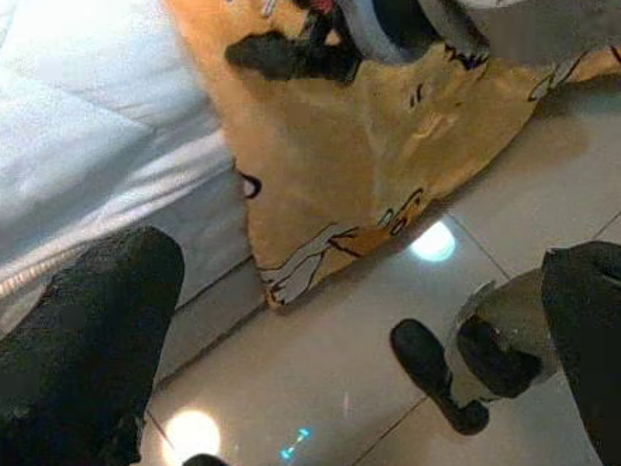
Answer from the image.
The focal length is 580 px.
the spot at (264, 99) observed depth (cm)	35
camera range to the spot at (468, 224) (cm)	88
the spot at (3, 190) depth estimate (cm)	30
estimated depth of the spot at (485, 72) (cm)	54
camera range to the spot at (151, 276) (cm)	9
camera-nearest of the spot at (62, 37) and the spot at (610, 451)	spot at (610, 451)
distance between the spot at (3, 190) and the spot at (62, 37) (cm)	9
